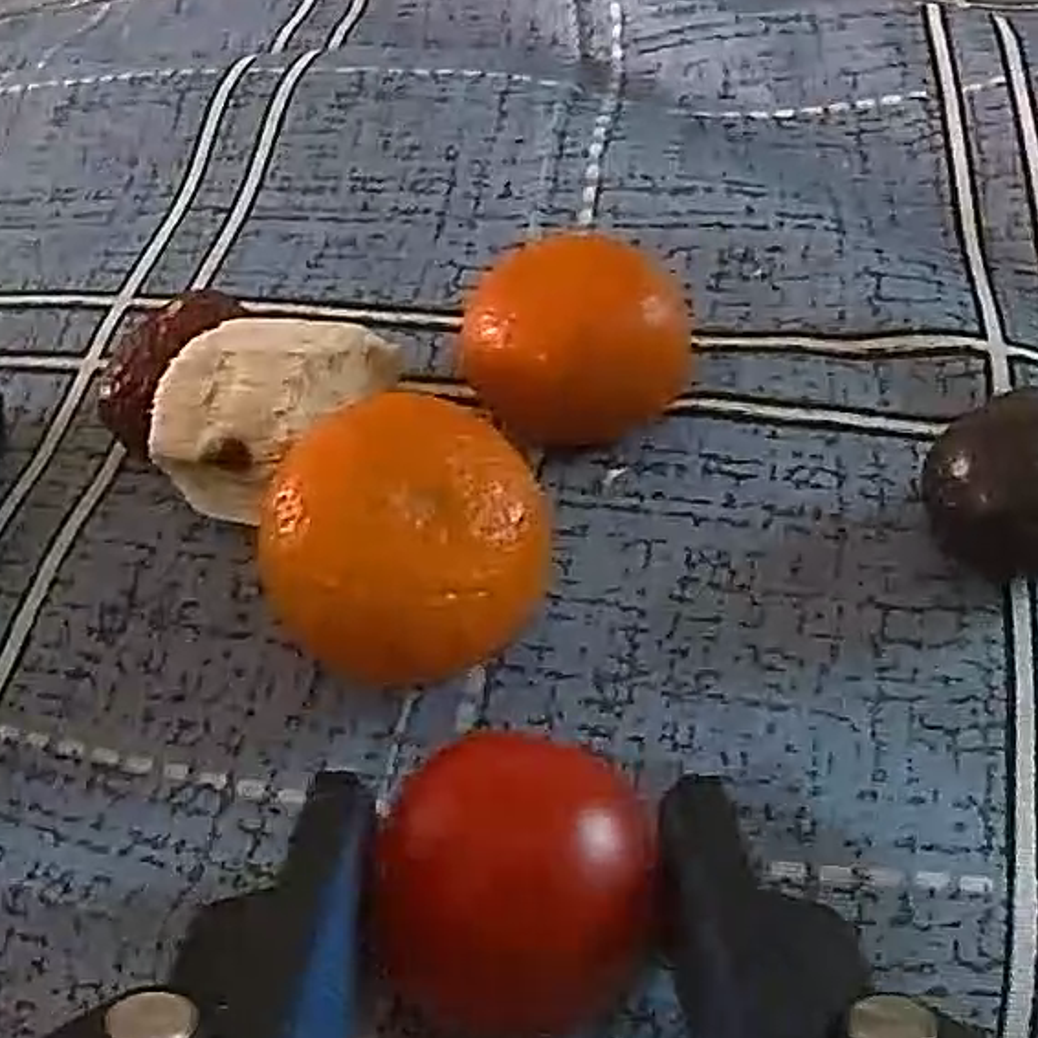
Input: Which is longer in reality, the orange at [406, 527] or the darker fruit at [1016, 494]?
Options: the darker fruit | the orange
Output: the orange
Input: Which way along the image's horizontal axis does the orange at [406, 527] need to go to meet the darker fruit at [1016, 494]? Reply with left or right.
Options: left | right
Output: right
